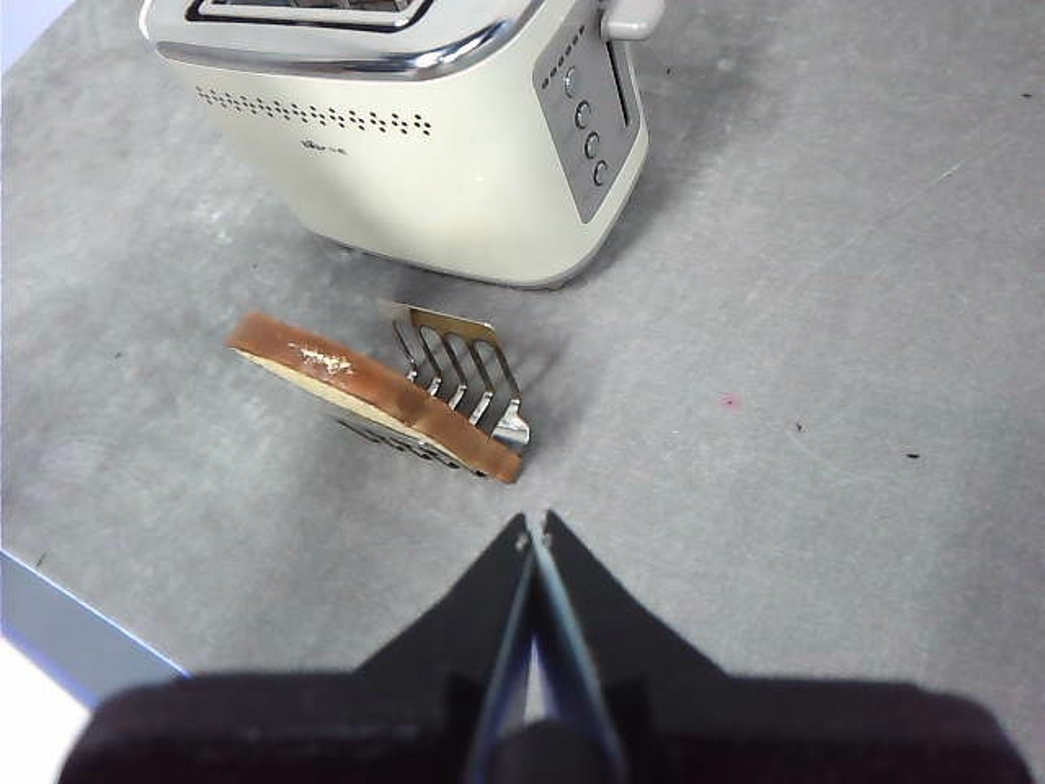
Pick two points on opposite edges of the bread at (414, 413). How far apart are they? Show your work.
Real size ≈ 16.1 cm
Edge pixels: (237, 325), (520, 466)
Apparent size = sqrt((520 - 237)^2 + (466 - 325)^2) = 316 px
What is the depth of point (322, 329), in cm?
50.9
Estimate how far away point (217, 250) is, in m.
0.583
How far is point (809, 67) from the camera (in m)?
0.495
